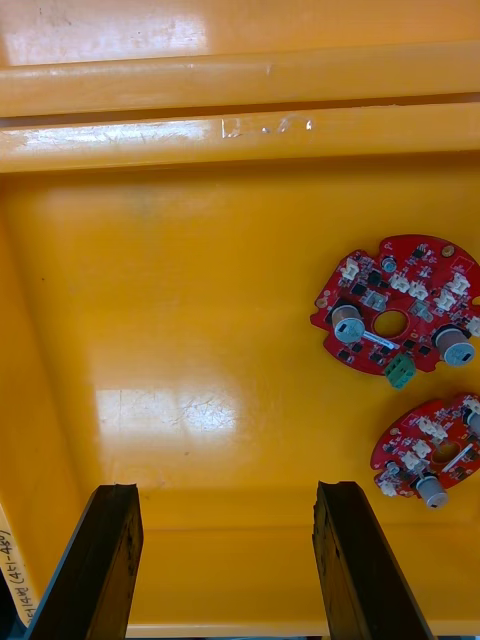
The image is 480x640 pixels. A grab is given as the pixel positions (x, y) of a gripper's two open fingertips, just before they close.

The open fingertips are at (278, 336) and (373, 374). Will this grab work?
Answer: No

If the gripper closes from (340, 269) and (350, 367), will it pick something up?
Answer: Yes

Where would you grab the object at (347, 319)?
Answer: [[315, 340], [375, 302]]

